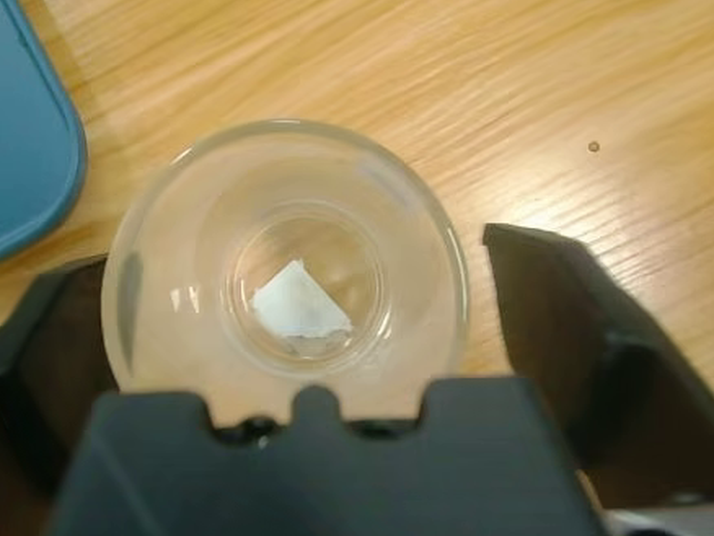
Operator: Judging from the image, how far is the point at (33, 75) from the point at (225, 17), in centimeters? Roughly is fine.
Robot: 7cm
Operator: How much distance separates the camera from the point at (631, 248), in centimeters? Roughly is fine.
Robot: 18cm
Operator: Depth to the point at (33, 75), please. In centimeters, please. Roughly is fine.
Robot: 17cm
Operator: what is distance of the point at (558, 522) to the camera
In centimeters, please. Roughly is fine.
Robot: 4cm
